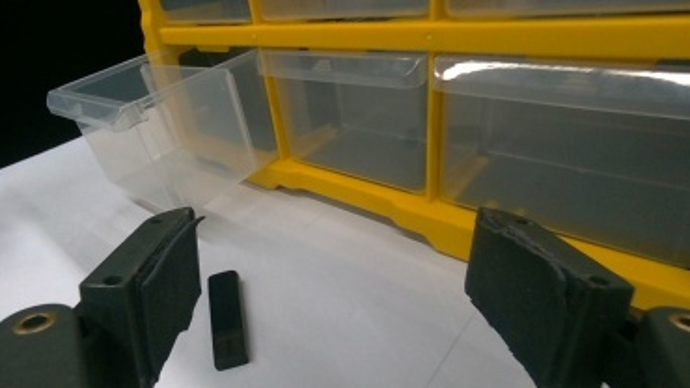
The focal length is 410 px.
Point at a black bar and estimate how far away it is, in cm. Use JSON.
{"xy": [226, 318], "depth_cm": 20.7}
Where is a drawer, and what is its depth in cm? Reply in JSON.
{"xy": [159, 131], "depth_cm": 23.3}
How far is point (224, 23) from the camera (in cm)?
28.2
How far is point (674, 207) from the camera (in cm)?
15.4
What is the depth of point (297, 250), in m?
0.256
